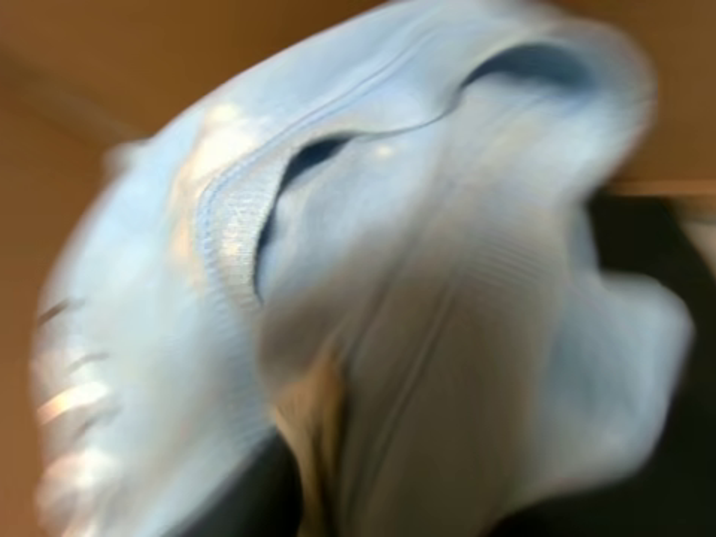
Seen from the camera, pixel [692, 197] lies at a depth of 0.286 m.
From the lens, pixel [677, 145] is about 0.251 m away.
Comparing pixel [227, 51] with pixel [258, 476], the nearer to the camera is pixel [258, 476].
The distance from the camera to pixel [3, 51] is 0.296 m.
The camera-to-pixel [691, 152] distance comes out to 0.256 m.
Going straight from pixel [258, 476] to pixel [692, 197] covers 0.316 m.
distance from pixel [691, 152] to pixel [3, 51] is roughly 0.402 m
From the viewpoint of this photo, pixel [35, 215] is 0.362 m away.
